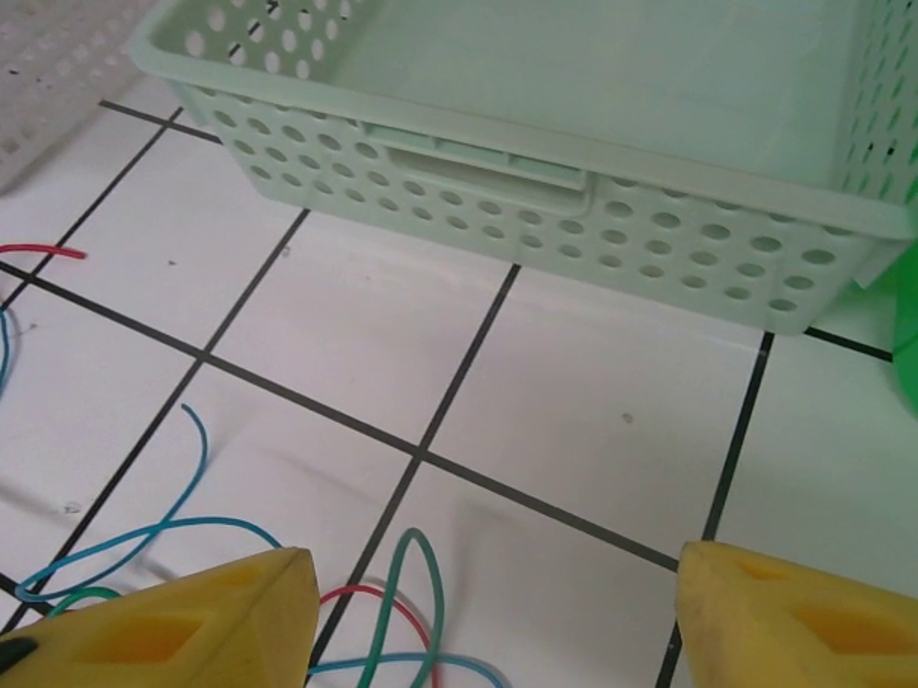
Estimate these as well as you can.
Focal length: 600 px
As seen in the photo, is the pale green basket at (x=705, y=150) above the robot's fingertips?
Yep
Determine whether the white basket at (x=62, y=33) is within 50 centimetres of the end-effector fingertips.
Yep
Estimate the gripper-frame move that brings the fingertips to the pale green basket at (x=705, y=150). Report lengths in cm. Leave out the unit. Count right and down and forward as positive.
9.4, -3.8, 20.3
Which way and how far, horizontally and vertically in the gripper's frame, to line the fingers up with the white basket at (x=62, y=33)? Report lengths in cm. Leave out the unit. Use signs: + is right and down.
-18.9, -8.3
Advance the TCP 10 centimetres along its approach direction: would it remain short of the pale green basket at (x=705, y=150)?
Yep
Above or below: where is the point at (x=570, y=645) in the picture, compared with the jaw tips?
Below
